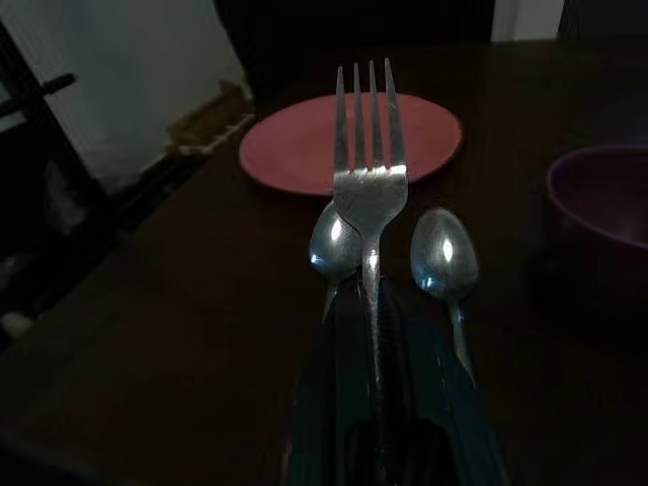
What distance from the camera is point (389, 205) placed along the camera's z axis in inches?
4.79

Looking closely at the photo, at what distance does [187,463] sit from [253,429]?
0.104 ft

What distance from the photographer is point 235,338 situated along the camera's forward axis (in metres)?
0.241

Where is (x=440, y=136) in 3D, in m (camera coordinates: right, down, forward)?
(0.111, -0.096, 0.393)

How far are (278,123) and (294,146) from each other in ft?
0.149

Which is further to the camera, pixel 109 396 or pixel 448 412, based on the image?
pixel 109 396

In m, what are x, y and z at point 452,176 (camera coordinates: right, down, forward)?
(0.107, -0.051, 0.345)

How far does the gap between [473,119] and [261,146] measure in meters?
0.223

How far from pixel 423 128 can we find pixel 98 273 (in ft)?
1.060

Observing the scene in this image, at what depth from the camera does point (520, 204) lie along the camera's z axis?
12.13 inches

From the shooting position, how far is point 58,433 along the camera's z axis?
0.669 feet

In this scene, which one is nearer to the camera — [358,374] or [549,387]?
[358,374]

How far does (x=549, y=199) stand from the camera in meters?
0.216

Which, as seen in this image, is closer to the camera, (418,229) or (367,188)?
(367,188)

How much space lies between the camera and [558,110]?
0.428 m

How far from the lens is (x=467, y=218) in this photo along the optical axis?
29.8 centimetres

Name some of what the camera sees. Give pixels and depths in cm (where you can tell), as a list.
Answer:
- pink plate (294, 147): 43.4 cm
- dark worktop (182, 333)
- shiny metal fork (369, 172): 13.0 cm

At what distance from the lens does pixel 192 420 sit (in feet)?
0.661
